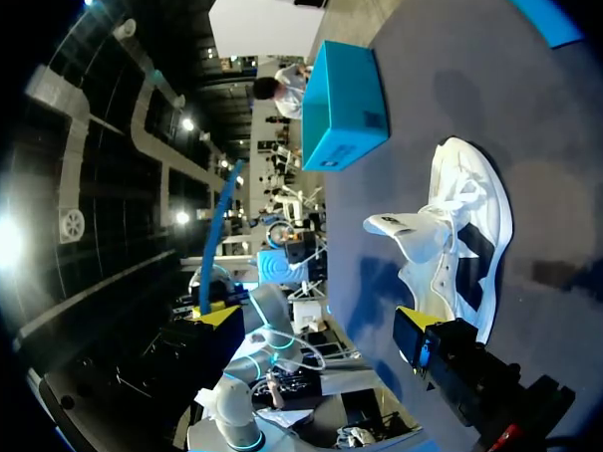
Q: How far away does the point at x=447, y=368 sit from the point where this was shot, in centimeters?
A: It's roughly 4.6 centimeters from the lens.
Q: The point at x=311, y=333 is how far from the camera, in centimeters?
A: Around 354.4 centimeters.
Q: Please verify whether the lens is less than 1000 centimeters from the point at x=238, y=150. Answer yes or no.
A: yes
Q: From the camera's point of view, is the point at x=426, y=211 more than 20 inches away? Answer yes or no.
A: no
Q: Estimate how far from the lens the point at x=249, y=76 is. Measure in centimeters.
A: 592.9 centimeters.
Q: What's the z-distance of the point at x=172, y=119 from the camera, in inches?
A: I'd estimate 214.0 inches.
